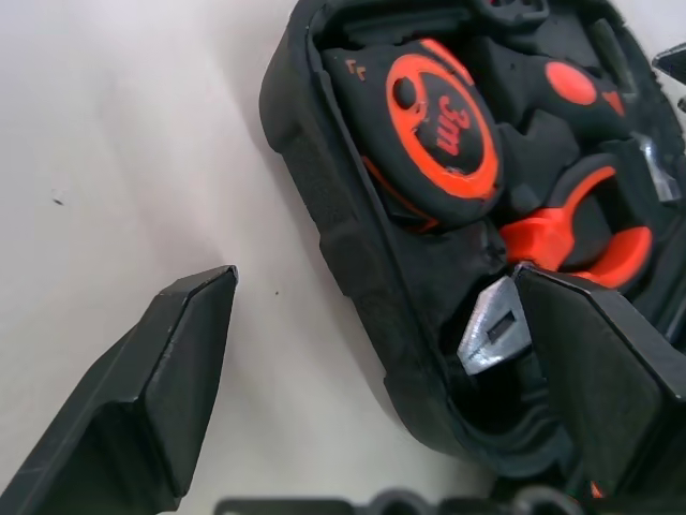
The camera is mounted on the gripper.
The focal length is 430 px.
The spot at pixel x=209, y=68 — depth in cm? about 11.7 cm
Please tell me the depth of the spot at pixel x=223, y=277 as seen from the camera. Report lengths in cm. about 9.0 cm
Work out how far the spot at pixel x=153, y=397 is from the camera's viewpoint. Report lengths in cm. about 6.0 cm
